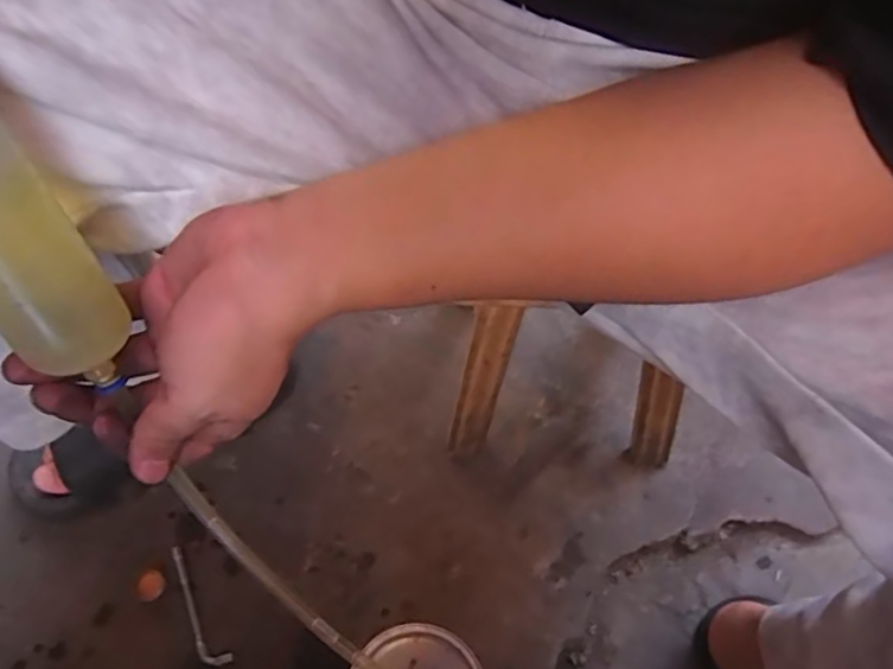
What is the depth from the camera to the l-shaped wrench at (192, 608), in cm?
59.1
